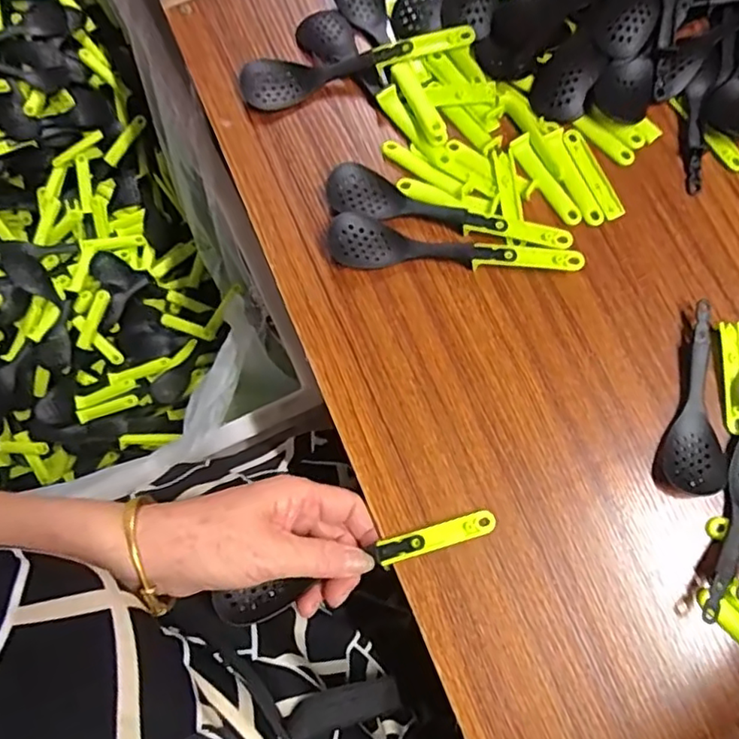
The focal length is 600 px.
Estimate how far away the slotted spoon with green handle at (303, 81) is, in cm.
45.5
